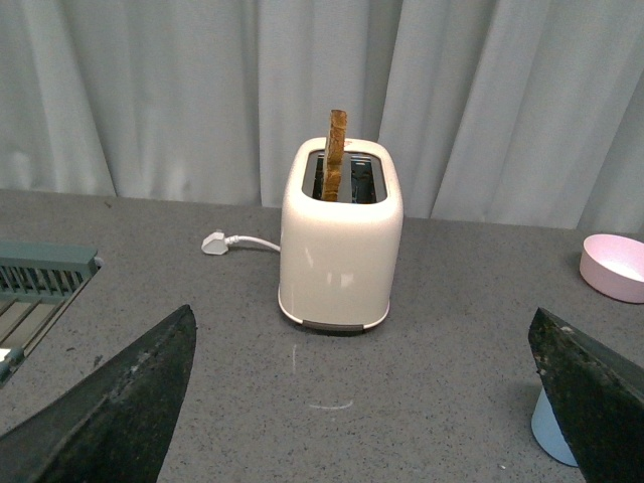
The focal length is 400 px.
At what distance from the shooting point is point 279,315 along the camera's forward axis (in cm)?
49.6

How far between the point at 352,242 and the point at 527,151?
1.370 ft

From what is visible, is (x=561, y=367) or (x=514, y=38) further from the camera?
(x=514, y=38)

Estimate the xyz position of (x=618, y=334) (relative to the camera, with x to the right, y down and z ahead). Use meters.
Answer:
(0.375, 0.110, 0.503)

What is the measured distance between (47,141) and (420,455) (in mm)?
753

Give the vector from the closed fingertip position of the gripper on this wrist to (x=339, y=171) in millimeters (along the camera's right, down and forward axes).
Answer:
(7, -93, 294)

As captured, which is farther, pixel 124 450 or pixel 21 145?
pixel 21 145

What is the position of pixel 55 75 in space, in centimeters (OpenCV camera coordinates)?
(-41.0, -26.5, 61.3)

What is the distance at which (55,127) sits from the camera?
66.5 centimetres

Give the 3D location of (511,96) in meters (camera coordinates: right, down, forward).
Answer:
(0.278, -0.222, 0.584)

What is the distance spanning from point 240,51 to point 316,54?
0.115 m

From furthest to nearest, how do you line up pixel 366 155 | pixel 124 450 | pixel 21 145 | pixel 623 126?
pixel 21 145 → pixel 623 126 → pixel 366 155 → pixel 124 450

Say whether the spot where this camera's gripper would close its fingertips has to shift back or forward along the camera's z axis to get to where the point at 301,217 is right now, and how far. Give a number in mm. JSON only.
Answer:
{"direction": "forward", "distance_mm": 293}

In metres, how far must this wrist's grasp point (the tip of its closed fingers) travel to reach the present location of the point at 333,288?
0.329

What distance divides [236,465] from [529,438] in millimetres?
273

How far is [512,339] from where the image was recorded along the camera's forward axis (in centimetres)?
48.6

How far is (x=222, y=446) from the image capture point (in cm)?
35.4

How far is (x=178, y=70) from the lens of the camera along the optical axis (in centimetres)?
60.9

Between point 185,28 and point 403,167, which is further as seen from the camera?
point 403,167

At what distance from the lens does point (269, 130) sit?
64.7cm

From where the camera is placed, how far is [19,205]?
0.693 metres

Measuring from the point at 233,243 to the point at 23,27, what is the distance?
17.41 inches

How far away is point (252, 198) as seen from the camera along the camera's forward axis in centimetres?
73.4

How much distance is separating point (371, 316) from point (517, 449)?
0.618ft

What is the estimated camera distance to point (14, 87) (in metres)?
0.640

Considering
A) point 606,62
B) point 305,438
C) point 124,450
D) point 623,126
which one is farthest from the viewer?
point 623,126

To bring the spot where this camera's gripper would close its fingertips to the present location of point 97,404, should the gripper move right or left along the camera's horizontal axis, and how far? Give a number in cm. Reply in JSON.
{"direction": "left", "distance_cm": 4.7}
